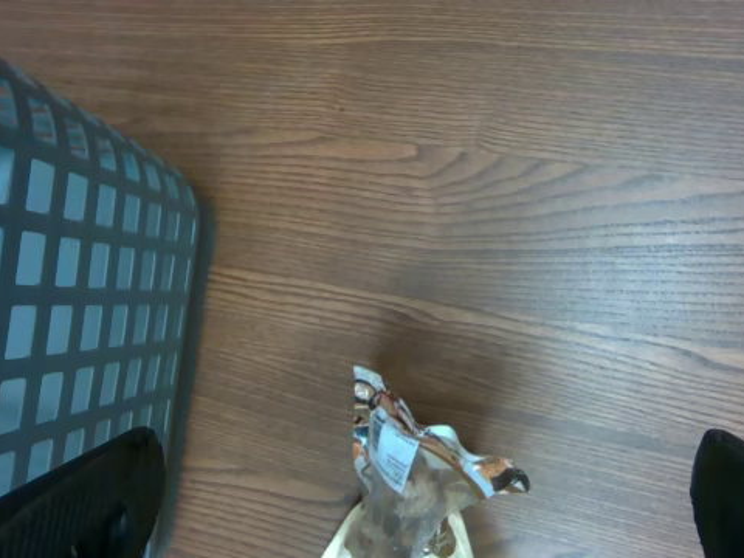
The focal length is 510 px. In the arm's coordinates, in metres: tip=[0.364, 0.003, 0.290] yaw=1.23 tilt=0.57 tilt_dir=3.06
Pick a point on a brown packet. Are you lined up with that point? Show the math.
Brown packet: pixel (403, 456)
Spot straight below the gripper: (482, 359)
Error right in the image ≈ -0.043 m
Error up in the image ≈ -0.052 m
Image right, in the arm's axes = (cos(yaw), sin(yaw)) = (cos(1.23), sin(1.23)) = (0.334, 0.942)
Image up, in the arm's axes = (-sin(yaw), cos(yaw)) = (-0.942, 0.334)
Move = error right * image right + error up * image up = -0.043 * (0.334, 0.942) + (-0.052) * (-0.942, 0.334) = (0.035, -0.058) m
Goal = tip + move = (0.364, 0.003) + (0.035, -0.058) = (0.399, -0.055) m
Length of the move = sqrt(0.035^2 + (-0.058)^2) = 0.068 m
Lined up (within 0.02 m)? 0.068 >= 0.02, so no
